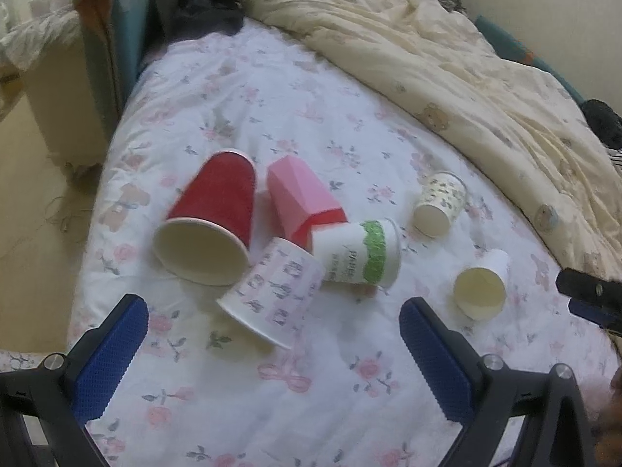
If your gaze crosses the photo side to side and lands on the pink faceted plastic cup near (x=301, y=200) earlier than the large red ribbed paper cup near (x=202, y=241), which edge is it heading toward, right or left? -> Left
Which way should I push the pink faceted plastic cup near (x=301, y=200) to get it farther from the large red ribbed paper cup near (x=202, y=241): left or right, from the camera's view? -> Right
